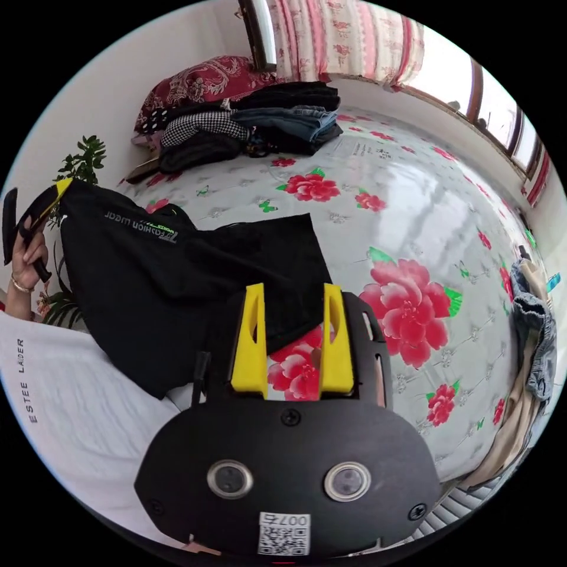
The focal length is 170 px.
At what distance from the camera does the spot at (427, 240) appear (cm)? approximately 27.0 centimetres
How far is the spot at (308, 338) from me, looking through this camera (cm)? approximately 22.4 centimetres
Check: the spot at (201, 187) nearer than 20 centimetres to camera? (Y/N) N
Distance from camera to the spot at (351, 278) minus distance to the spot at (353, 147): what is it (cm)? approximately -20.2 centimetres
